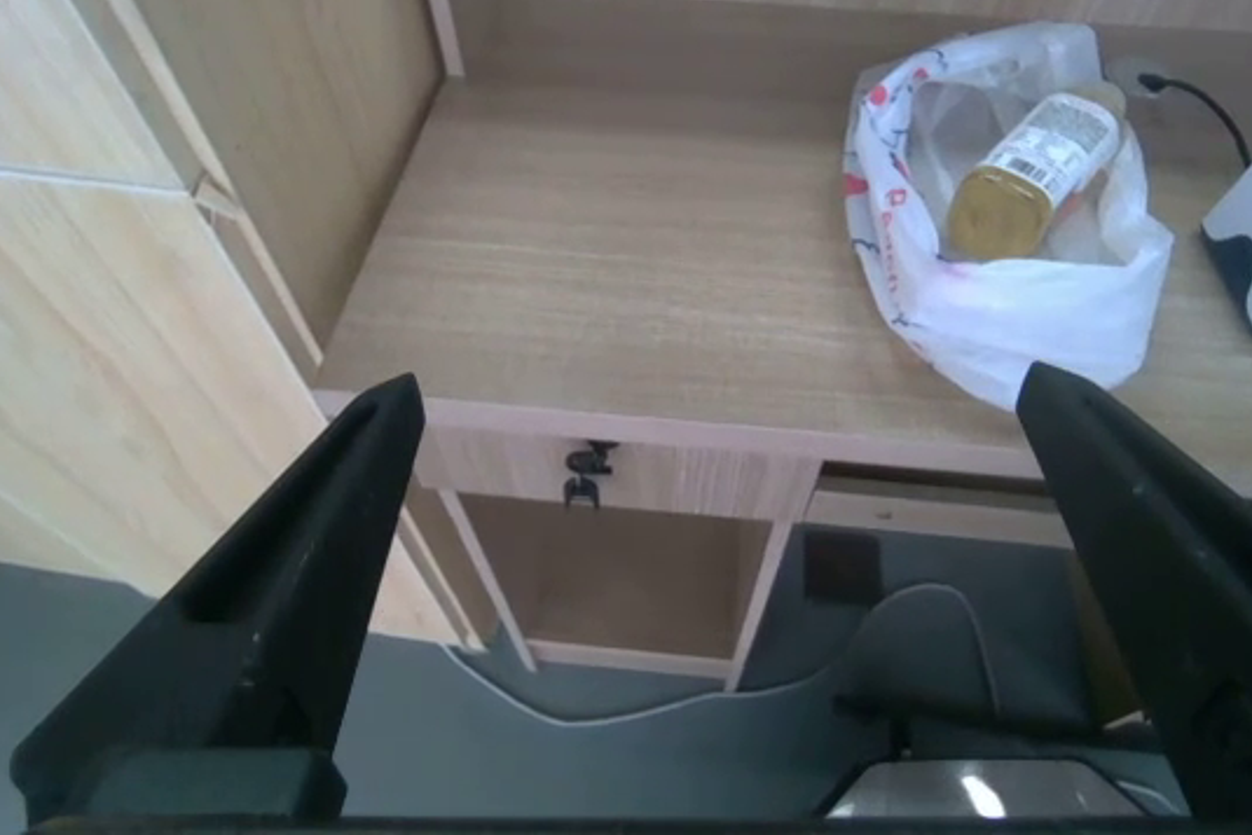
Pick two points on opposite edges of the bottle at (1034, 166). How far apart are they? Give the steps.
Actual size: about 5.5 cm
Opposite edges: (1003, 141), (1068, 195)
Size in the image = sqrt((1068 - 1003)^2 + (195 - 141)^2) = 85 px
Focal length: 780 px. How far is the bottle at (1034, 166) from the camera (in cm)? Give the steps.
Depth = focal length * actual size / size in the image = 780 * 5.5 / 85 = 50.5 cm
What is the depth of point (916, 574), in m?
1.169
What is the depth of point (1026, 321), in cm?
41.7
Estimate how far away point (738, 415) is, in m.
0.463
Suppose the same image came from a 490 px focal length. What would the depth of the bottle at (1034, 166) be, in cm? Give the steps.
Depth = focal length * actual size / size in the image = 490 * 5.5 / 85 = 31.7 cm
